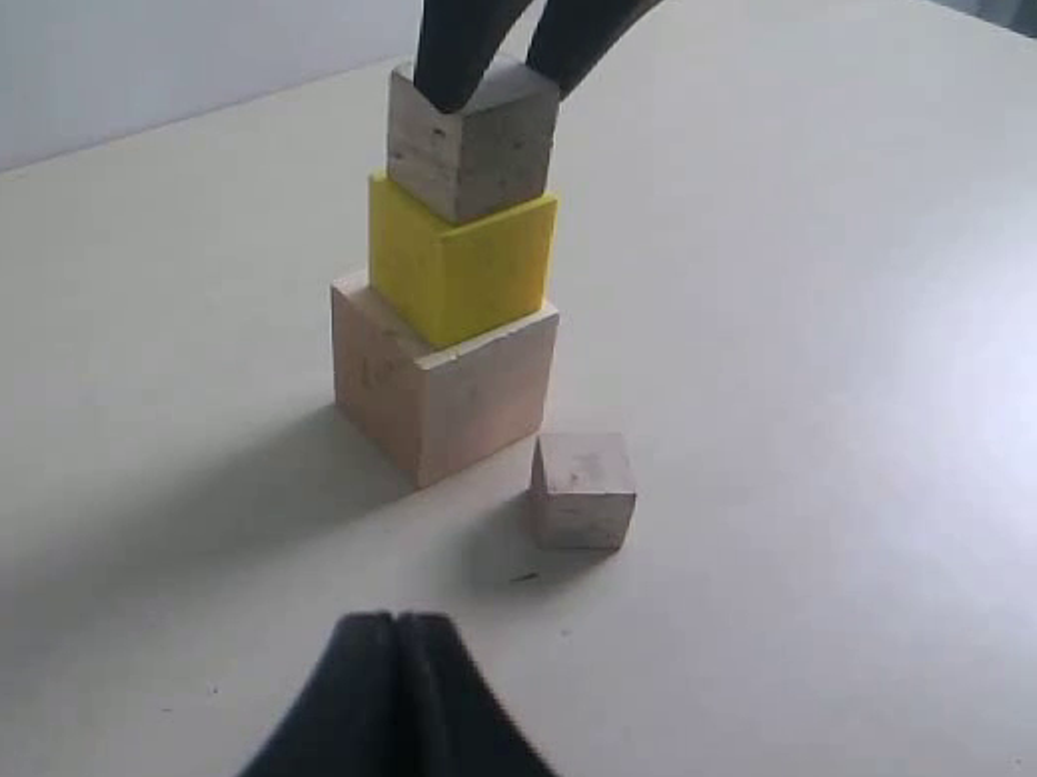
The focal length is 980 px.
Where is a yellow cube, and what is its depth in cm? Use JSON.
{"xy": [462, 280], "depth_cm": 42.1}
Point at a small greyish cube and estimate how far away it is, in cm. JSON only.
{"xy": [474, 160], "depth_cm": 38.7}
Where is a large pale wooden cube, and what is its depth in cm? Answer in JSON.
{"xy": [440, 410], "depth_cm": 45.6}
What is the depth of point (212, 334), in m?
0.575
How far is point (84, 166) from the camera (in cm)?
71.0
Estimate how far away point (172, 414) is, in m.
0.526
